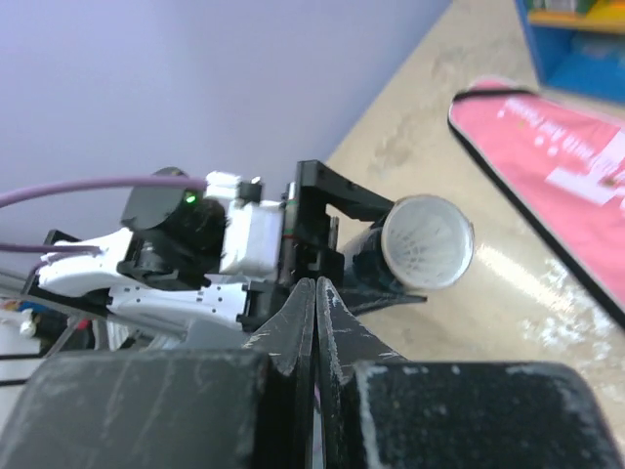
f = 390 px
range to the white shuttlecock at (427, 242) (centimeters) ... 29.5
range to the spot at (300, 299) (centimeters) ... 11.8
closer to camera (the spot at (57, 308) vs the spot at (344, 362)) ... spot at (344, 362)
